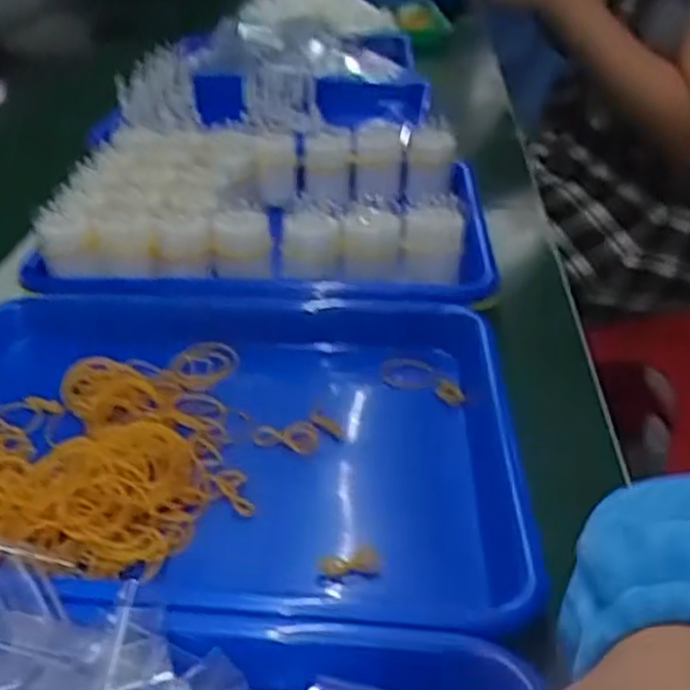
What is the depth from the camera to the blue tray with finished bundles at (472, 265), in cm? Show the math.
Opposite edges: (24, 259), (497, 271)
Real size across the line of sight ≈ 37.7 cm
Apparent size = √((497 − 24)² + (271 − 259)²) = 473 px
Focal length ≈ 810 px
Depth = focal length × real size ÷ apparent size = 810 × 37.7 ÷ 473 = 64.6 cm
